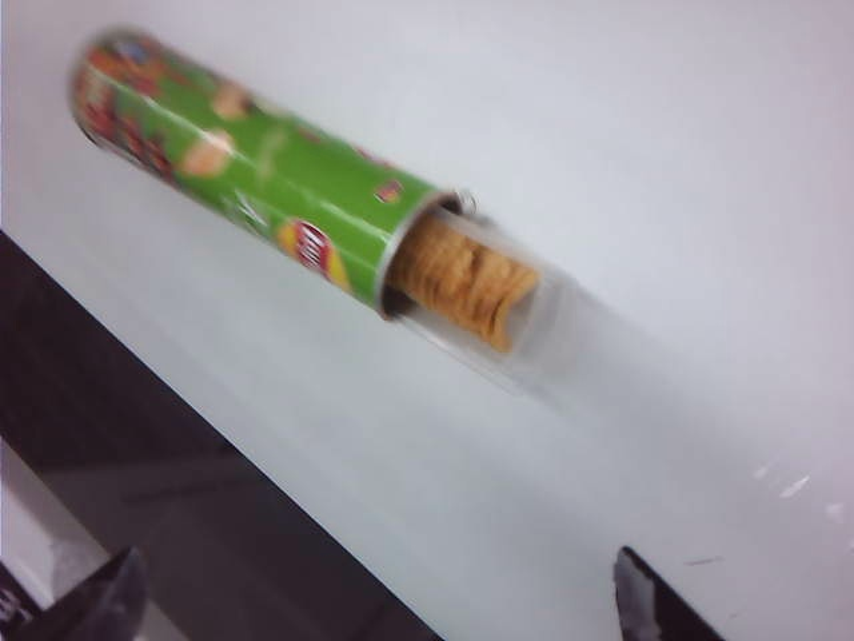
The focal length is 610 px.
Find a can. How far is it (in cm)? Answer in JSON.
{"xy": [307, 190], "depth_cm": 27.6}
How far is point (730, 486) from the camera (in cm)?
29.0
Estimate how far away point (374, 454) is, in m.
0.34
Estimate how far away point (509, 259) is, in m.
0.28
